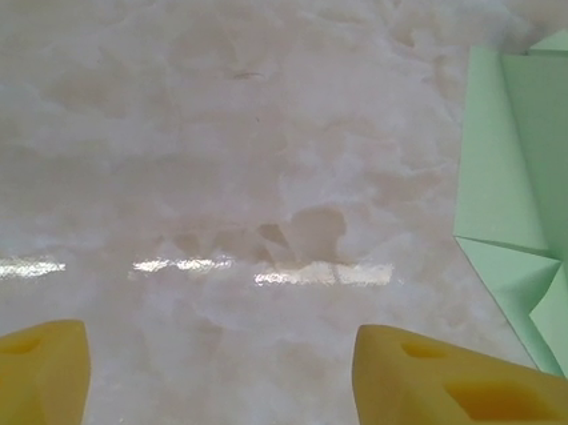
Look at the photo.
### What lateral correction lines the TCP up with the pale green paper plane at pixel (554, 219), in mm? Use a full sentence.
Lining my fingers up with the pale green paper plane at pixel (554, 219) takes a sideways move of 163 millimeters to the right.

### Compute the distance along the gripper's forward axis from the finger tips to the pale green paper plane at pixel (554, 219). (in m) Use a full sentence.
Only counting the approach direction, the pale green paper plane at pixel (554, 219) is forward of the fingertip plane by 0.148 meters.

